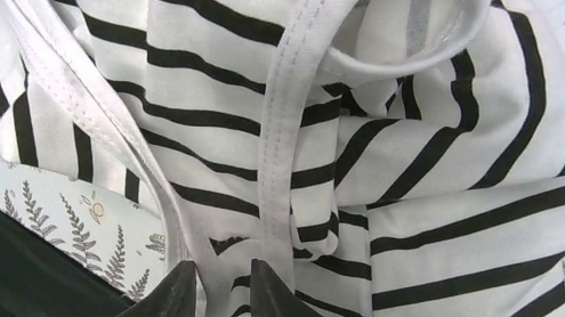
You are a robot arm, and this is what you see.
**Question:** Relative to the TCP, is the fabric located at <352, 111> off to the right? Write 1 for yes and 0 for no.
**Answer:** 1

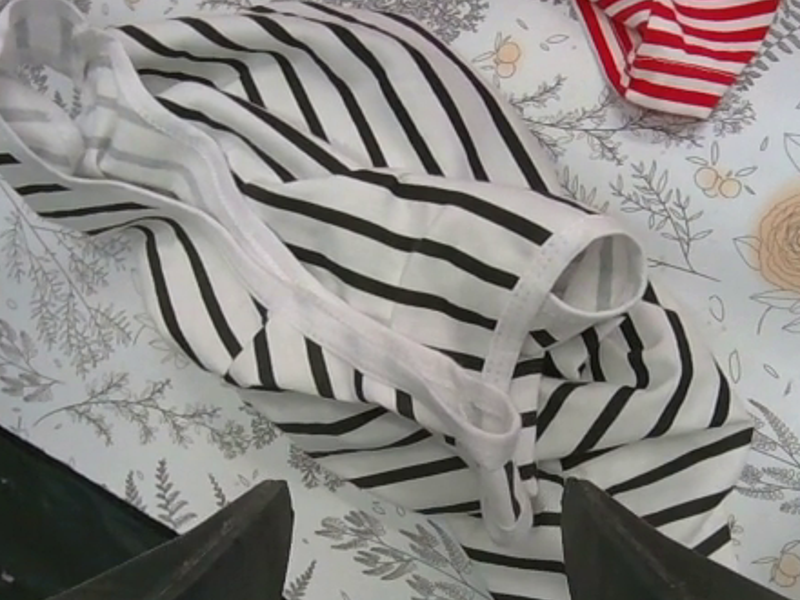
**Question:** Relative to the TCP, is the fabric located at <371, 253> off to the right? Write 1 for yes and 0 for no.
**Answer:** 0

